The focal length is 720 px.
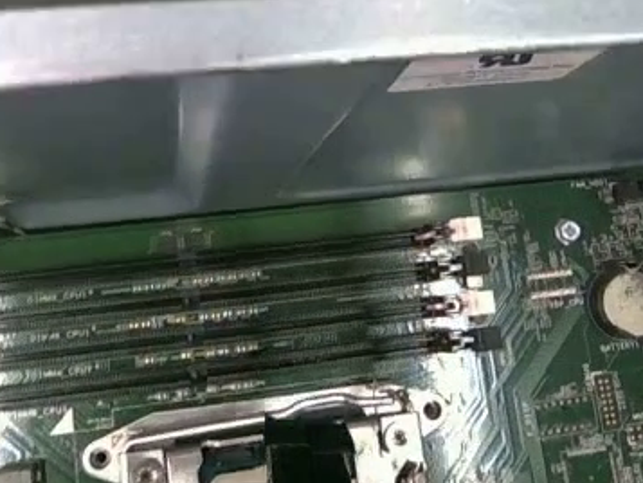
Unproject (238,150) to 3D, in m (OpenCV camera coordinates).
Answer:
(-0.017, -0.018, 0.143)

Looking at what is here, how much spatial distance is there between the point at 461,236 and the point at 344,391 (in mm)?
55

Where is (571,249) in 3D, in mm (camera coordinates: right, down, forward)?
(78, 2, 232)

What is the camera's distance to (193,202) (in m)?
0.188

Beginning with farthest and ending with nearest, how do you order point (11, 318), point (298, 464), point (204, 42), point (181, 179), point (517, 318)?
point (517, 318) → point (11, 318) → point (181, 179) → point (298, 464) → point (204, 42)

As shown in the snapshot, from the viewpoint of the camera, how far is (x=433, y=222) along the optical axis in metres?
0.219

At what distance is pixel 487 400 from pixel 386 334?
0.037m

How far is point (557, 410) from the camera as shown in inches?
8.86

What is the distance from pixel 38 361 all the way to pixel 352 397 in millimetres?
88

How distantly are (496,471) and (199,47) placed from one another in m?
0.189

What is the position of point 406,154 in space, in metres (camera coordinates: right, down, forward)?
(0.019, -0.020, 0.166)

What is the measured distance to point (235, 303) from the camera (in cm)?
20.7

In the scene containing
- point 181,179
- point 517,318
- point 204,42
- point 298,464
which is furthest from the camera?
point 517,318

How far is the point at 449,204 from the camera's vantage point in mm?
223

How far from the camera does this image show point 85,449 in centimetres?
19.6

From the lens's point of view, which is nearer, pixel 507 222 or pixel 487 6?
pixel 487 6

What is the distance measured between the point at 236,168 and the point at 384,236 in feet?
0.234

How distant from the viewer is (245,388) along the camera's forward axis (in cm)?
20.5

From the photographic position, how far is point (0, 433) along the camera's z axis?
0.192m

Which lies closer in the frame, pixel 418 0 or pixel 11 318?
pixel 418 0

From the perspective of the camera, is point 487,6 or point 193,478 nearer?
point 487,6

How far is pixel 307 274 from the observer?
0.694 ft
